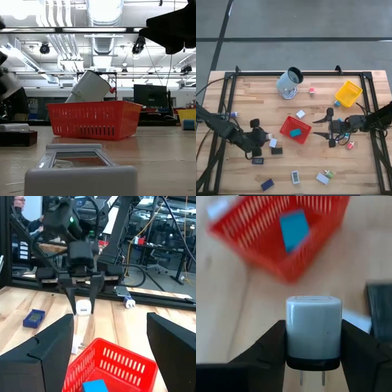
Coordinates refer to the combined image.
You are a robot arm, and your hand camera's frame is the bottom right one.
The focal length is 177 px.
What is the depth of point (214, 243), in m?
0.274
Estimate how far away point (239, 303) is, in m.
0.215
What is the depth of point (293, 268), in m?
0.182
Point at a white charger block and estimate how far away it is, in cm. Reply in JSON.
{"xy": [313, 326], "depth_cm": 8.2}
